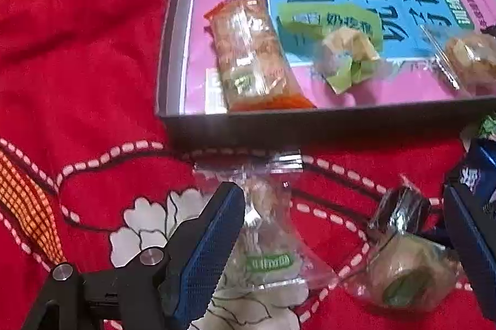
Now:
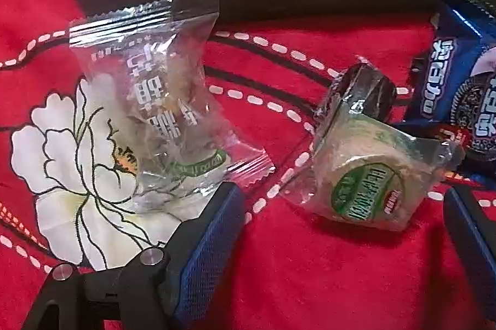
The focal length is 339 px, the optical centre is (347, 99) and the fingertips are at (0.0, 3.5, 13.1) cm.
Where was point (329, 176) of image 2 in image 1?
[383, 281]
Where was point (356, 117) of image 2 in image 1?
[402, 236]
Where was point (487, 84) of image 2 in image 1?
out of view
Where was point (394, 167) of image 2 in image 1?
[429, 273]
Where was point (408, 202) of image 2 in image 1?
[437, 294]
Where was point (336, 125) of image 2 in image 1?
[388, 243]
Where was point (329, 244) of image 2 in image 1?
[377, 323]
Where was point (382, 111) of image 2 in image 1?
[420, 225]
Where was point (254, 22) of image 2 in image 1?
[316, 142]
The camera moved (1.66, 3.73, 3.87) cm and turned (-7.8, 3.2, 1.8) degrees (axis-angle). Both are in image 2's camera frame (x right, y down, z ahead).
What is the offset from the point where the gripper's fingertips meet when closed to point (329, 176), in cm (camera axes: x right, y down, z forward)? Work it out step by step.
In image 1: (383, 281)
Lens distortion: too large to triangulate
Depth ≈ 10.8 cm
Right of the camera = (x − centre x) × depth ÷ focal length = (329 − 347) × 10.8 ÷ 339 = -0.6 cm
Down from the camera = (y − centre y) × depth ÷ focal length = (176 − 99) × 10.8 ÷ 339 = 2.5 cm
From the fingertips = (right, down, depth) − fingertips = (-0.6, 2.5, 10.8) − (0.0, 3.5, 13.1) = (-0.6, -1.0, -2.3) cm
If I closed now, would that point be between the fingertips? maybe
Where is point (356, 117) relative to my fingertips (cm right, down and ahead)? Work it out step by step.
In image 1: (402, 236)
Lens distortion: too large to triangulate
Depth ≈ 12.1 cm
Right of the camera = (x − centre x) × depth ÷ focal length = (356 − 347) × 12.1 ÷ 339 = 0.3 cm
Down from the camera = (y − centre y) × depth ÷ focal length = (117 − 99) × 12.1 ÷ 339 = 0.6 cm
From the fingertips = (right, down, depth) − fingertips = (0.3, 0.6, 12.1) − (0.0, 3.5, 13.1) = (0.3, -2.9, -1.0) cm
If I closed now, would that point be between the fingertips? no
